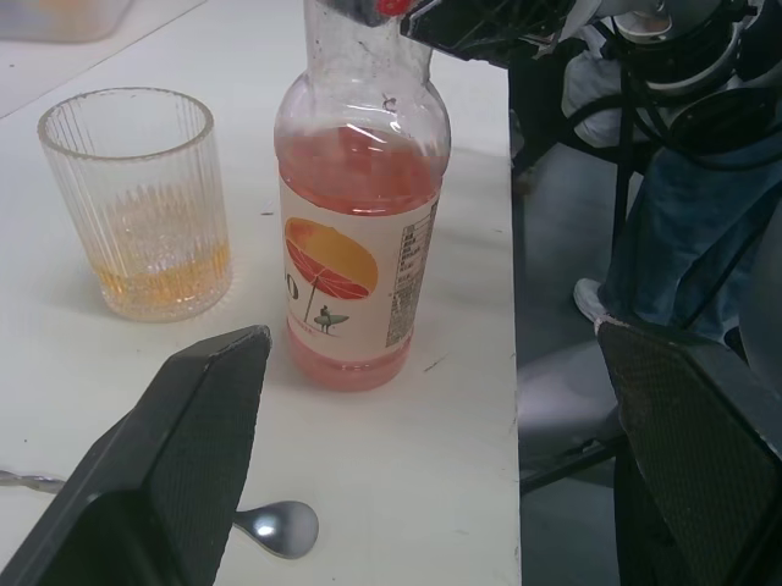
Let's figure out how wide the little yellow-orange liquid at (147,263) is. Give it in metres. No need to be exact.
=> About 0.06 m, judging by the image.
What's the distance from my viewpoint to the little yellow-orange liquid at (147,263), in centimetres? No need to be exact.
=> Around 21 cm.
